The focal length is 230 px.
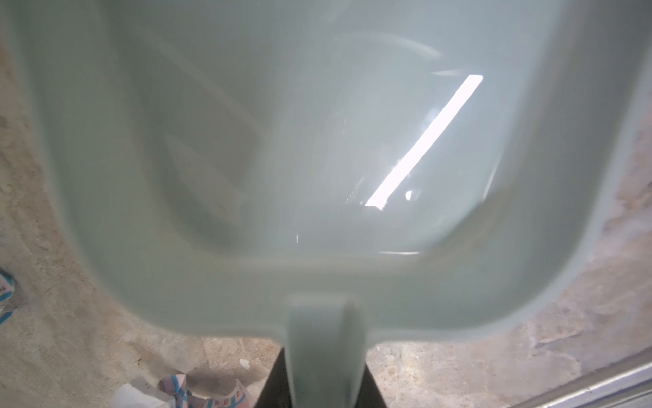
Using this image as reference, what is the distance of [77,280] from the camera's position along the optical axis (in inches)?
5.50

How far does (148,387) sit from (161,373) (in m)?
0.028

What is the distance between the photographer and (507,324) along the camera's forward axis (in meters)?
0.104

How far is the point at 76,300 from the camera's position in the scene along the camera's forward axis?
0.148m

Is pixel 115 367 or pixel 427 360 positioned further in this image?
pixel 115 367

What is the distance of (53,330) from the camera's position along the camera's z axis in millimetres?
165

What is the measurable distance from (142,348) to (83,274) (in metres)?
0.060

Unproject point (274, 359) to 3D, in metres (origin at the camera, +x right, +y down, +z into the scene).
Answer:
(-0.025, 0.081, 0.139)

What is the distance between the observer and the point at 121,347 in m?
0.160

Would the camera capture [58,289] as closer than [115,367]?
Yes

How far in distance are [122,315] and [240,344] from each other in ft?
0.264

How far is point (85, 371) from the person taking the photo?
0.599ft

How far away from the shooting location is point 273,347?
0.136m

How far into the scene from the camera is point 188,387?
0.166 meters

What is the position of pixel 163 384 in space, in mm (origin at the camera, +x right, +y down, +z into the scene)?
(-105, 108, 157)

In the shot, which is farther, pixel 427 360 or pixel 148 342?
pixel 148 342

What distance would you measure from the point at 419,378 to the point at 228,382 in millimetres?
123

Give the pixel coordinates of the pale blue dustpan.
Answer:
[318, 158]
